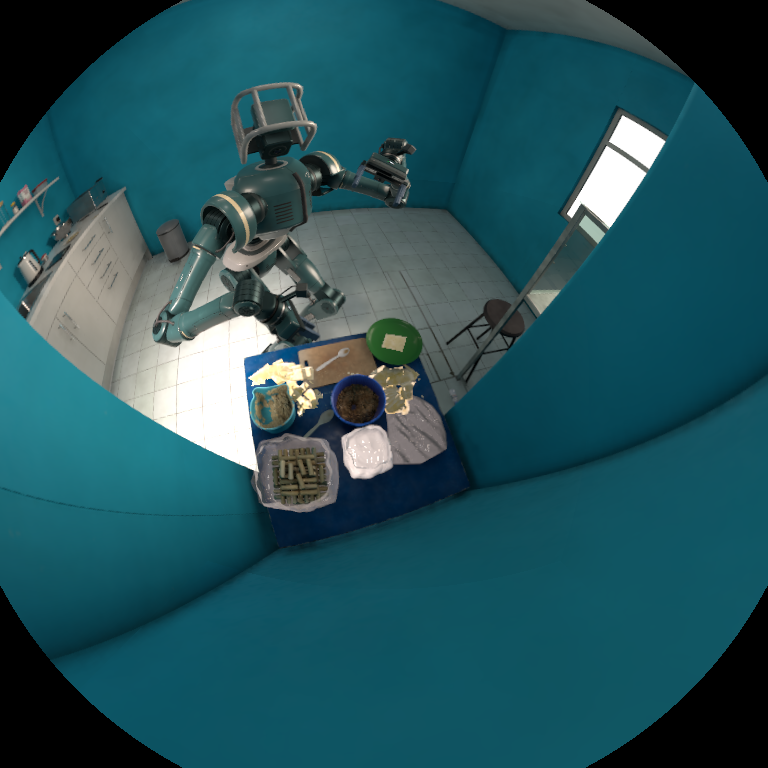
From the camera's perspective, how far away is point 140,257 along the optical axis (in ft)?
5.009

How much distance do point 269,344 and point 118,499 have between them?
4.327 ft

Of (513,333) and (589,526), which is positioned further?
(513,333)

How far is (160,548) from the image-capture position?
19.6 centimetres

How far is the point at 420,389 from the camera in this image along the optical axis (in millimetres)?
844

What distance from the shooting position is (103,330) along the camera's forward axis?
1.071 m

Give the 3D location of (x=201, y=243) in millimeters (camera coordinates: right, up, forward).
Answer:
(-453, 349, 471)

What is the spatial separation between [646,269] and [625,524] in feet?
0.958

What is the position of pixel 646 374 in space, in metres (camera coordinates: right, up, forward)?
(0.343, 0.012, 0.218)

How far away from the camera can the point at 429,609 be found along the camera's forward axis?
13.7 centimetres

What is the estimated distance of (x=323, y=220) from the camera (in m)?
2.208

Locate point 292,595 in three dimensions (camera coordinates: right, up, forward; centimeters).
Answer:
(-11.0, -25.4, 22.8)

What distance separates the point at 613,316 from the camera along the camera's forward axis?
251 mm

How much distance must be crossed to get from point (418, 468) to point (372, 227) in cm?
233.6

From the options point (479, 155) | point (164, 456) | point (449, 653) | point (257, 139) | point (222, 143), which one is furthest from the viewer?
point (479, 155)

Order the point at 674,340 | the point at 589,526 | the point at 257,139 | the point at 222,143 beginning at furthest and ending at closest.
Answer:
1. the point at 222,143
2. the point at 257,139
3. the point at 674,340
4. the point at 589,526

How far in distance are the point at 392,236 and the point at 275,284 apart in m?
1.196

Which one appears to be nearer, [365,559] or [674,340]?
[674,340]

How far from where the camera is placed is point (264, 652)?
0.099m

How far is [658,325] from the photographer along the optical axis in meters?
0.187

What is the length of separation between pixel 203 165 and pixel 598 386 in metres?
2.873

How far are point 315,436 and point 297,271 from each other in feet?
2.448

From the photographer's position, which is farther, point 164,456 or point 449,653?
point 164,456
